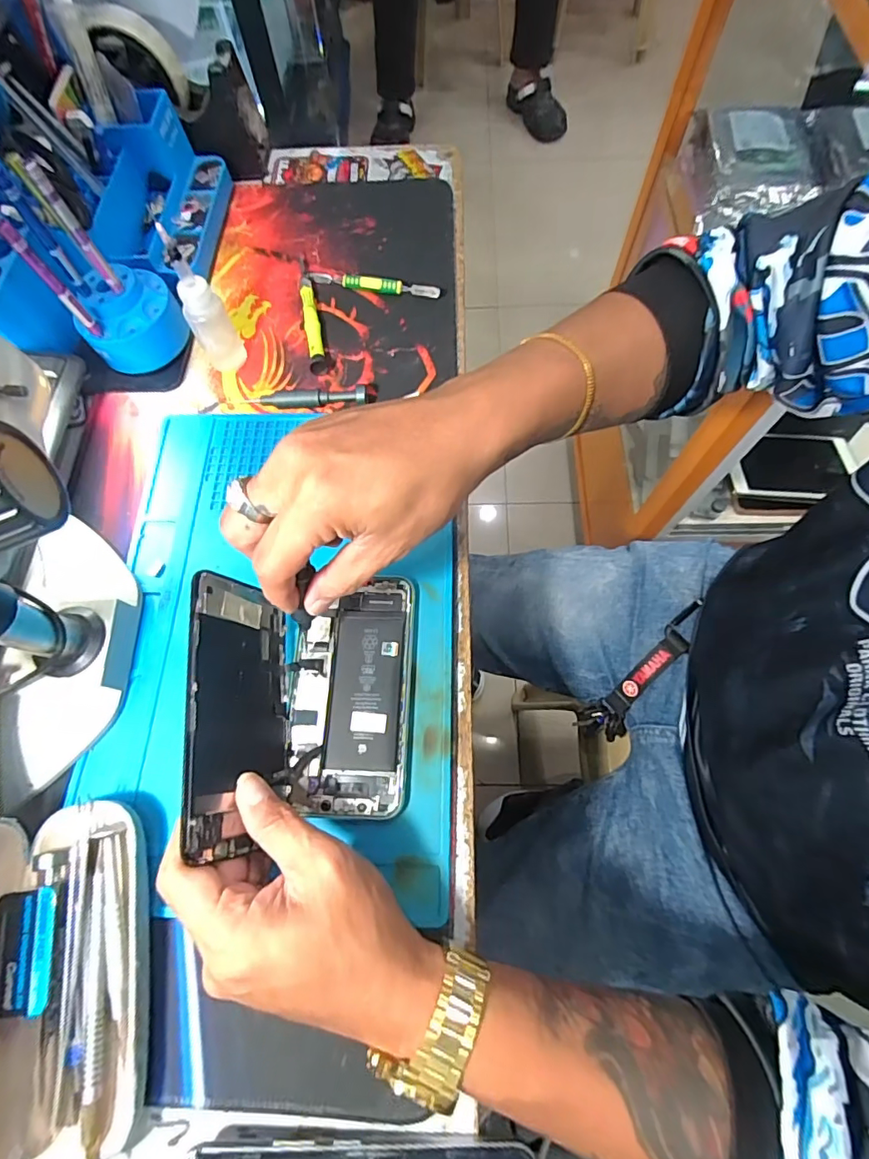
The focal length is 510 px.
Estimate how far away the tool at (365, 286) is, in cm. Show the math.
Edges: (305, 278), (441, 292)
Real size across the line of sight: about 11.8 cm
Apparent size = sqrt((441 - 305)^2 + (292 - 278)^2) = 137 px
Distance from the camera = focal length * real size / apparent size = 510 * 11.8 / 137 = 43.9 cm
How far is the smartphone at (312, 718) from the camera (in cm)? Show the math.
Edges: (213, 572), (213, 865)
Real size across the line of sight: about 16.7 cm
Apparent size = 865 - 572 = 293 px
Distance from the camera = focal length * real size / apparent size = 510 * 16.7 / 293 = 29.1 cm
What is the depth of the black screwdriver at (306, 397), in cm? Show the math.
Edges: (252, 404), (376, 394)
Real size across the line of sight: about 9.7 cm
Apparent size = sqrt((376 - 252)^2 + (404 - 394)^2) = 124 px
Distance from the camera = focal length * real size / apparent size = 510 * 9.7 / 124 = 39.9 cm
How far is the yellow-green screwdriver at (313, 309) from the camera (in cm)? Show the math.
Edges: (301, 261), (320, 373)
Real size across the line of sight: about 9.6 cm
Apparent size = sqrt((320 - 301)^2 + (373 - 261)^2) = 114 px
Distance from the camera = focal length * real size / apparent size = 510 * 9.6 / 114 = 42.9 cm
